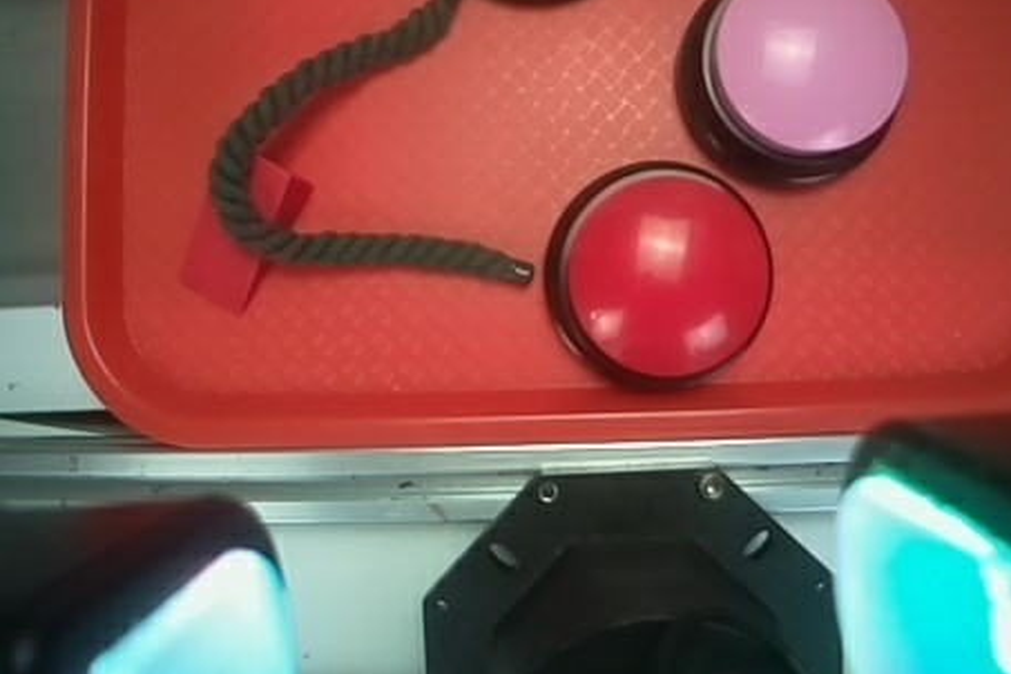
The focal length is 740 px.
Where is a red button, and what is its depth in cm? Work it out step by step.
Position in the image: (666, 275)
Edge pixels: (572, 341), (750, 210)
Apparent size = sqrt((750 - 572)**2 + (341 - 210)**2) = 221 px
True size ~ 8.0 cm
Distance = focal length * true size / apparent size = 740 * 8.0 / 221 = 26.8 cm
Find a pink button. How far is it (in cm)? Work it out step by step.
Position in the image: (806, 56)
Edge pixels: (706, 62), (907, 62)
Apparent size = 907 - 706 = 201 px
True size ~ 7.2 cm
Distance = focal length * true size / apparent size = 740 * 7.2 / 201 = 26.5 cm
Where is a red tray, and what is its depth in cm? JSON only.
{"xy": [340, 355], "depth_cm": 28.7}
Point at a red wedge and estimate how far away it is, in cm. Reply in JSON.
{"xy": [226, 268], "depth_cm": 28.1}
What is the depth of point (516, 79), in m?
0.292
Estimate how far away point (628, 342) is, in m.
0.264
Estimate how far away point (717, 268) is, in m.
0.260
